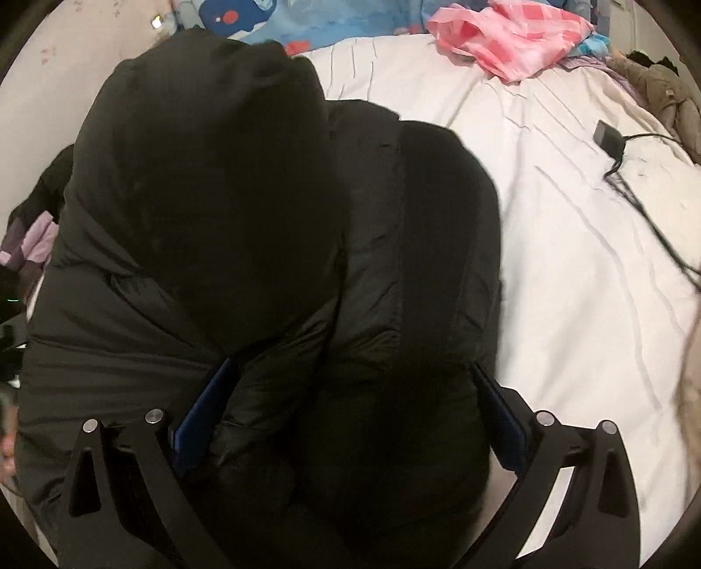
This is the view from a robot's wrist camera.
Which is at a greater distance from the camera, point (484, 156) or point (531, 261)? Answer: point (484, 156)
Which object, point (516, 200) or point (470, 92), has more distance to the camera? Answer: point (470, 92)
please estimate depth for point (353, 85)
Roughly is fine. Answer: 42 cm
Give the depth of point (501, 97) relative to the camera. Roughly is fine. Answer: 31 cm
